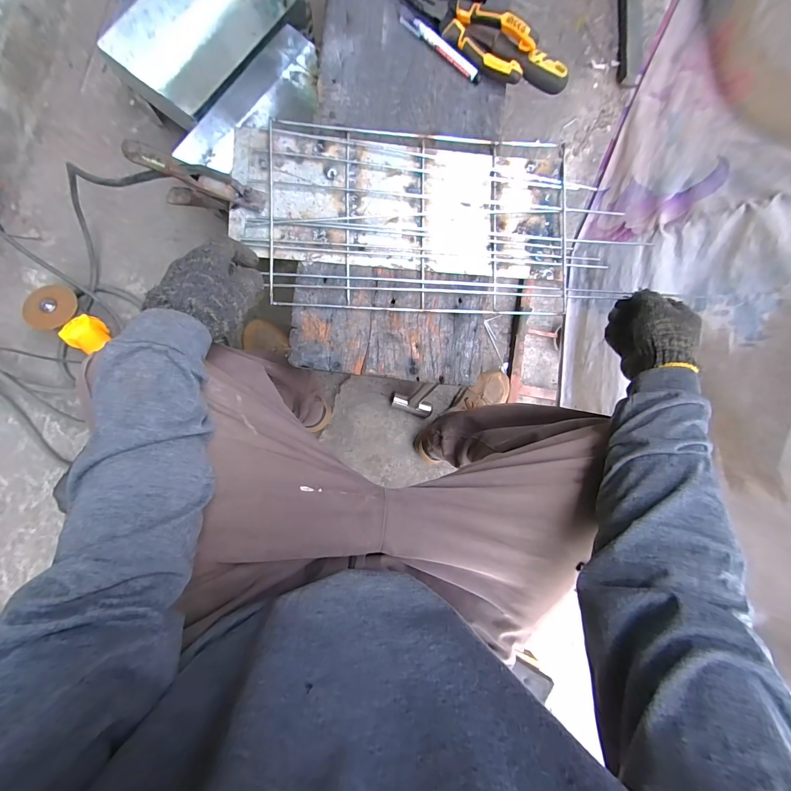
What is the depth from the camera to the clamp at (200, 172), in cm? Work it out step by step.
Edge pixels: (121, 151), (265, 203)
Actual size parallel to the image plane ~ 19.3 cm
Size in the image = sqrt((265 - 121)**2 + (203 - 151)**2) = 153 px
Focal length ~ 340 px
Depth = focal length * actual size / size in the image = 340 * 19.3 / 153 = 42.9 cm
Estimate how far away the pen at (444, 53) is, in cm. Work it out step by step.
Edge pixels: (402, 14), (478, 78)
Actual size parallel to the image plane ~ 13.2 cm
Size in the image = sqrt((478 - 402)**2 + (78 - 14)**2) = 99 px
Depth = focal length * actual size / size in the image = 340 * 13.2 / 99 = 45.3 cm
